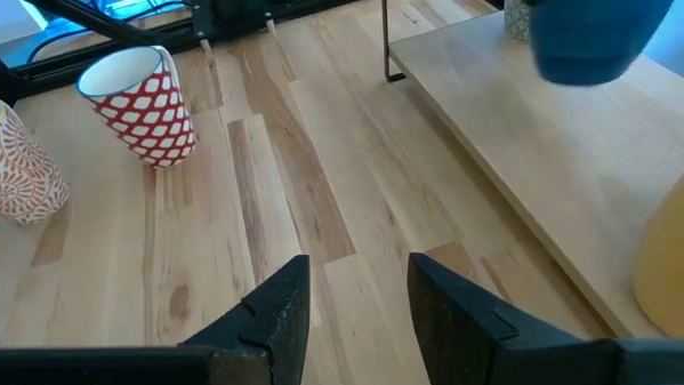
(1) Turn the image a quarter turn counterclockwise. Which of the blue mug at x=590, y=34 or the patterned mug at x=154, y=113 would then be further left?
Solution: the blue mug
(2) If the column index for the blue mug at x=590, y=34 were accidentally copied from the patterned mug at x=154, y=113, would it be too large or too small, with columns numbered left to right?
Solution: too small
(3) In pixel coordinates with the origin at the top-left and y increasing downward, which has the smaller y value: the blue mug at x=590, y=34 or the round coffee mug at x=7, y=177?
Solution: the blue mug
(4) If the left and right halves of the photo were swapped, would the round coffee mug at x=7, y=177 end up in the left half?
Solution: no
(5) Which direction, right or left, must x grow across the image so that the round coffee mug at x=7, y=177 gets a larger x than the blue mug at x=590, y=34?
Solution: left
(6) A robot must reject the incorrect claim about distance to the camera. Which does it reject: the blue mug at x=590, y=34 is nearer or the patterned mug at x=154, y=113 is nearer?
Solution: the patterned mug is nearer
